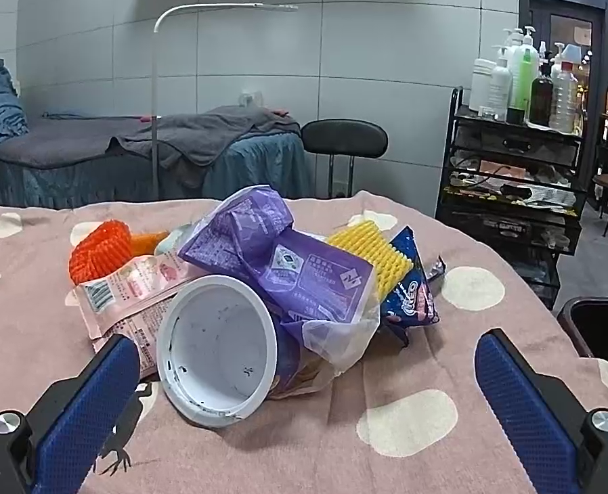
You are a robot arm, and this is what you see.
Question: The spot at (x=440, y=117) is how far from the camera?
Answer: That's 4.5 ft.

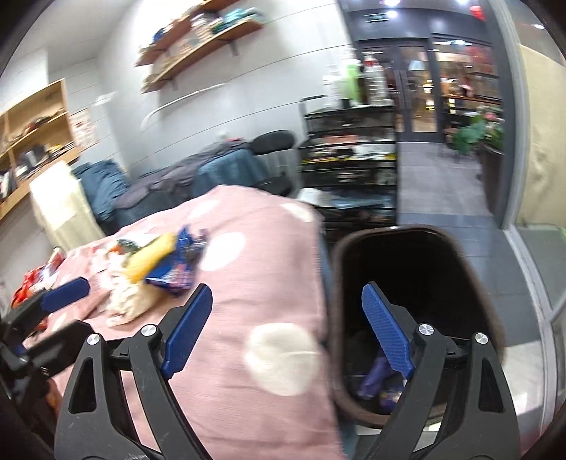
Question: The spot at (x=400, y=240) is how far from the camera?
Answer: That's 1.1 ft.

